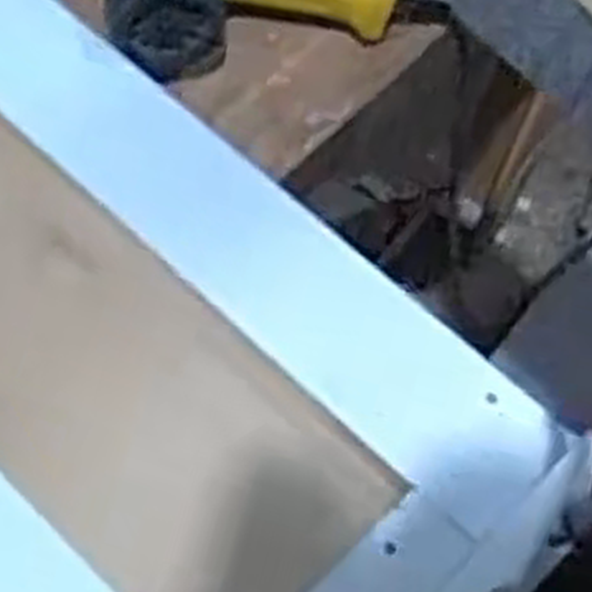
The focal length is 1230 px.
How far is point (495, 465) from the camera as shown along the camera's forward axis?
1.937ft

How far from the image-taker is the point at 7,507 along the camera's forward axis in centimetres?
54.9

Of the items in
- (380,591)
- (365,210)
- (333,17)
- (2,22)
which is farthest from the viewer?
(365,210)

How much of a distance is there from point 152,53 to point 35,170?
107mm

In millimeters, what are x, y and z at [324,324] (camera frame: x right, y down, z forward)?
(14, 14, 633)

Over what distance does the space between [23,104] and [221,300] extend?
16.3 centimetres

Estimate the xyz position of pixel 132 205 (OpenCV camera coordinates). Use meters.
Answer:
(-0.088, -0.049, 0.659)

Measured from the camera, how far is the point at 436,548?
56.5 centimetres

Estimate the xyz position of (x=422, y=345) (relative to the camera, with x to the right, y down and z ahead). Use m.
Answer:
(0.064, 0.025, 0.631)

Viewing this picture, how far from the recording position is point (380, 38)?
0.783 m

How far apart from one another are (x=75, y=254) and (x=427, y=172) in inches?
42.68

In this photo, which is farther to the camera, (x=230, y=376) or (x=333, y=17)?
(x=333, y=17)

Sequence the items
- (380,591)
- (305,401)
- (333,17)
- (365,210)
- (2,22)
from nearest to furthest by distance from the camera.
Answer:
(380,591) < (305,401) < (2,22) < (333,17) < (365,210)

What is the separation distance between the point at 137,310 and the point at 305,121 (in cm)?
17.9

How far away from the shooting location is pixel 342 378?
62.1cm

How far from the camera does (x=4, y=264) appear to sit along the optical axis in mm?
656

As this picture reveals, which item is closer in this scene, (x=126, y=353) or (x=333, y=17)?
(x=126, y=353)

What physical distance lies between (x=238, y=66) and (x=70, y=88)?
13.3 cm

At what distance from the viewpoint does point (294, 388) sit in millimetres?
619

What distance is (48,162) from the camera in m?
0.667

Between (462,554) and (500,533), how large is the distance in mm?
20

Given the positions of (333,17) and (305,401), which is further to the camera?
(333,17)

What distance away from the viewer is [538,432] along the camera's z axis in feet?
1.972
